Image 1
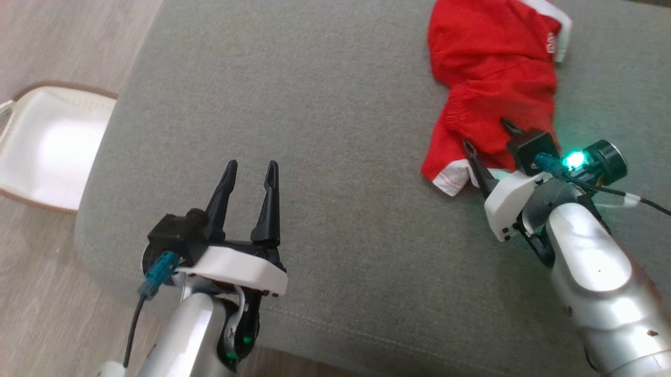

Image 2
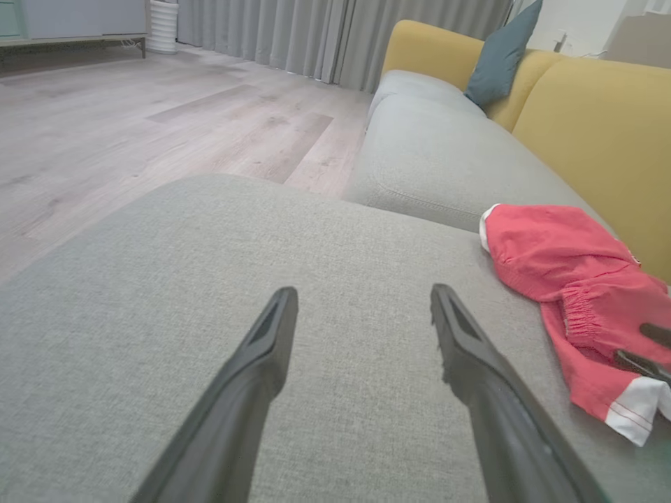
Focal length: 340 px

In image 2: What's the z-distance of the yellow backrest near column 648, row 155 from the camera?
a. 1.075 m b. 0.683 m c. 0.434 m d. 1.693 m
b
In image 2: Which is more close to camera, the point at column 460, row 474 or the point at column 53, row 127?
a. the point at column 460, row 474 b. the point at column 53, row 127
a
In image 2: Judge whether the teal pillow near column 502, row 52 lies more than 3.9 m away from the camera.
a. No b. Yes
a
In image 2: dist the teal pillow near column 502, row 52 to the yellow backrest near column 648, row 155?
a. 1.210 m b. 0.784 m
a
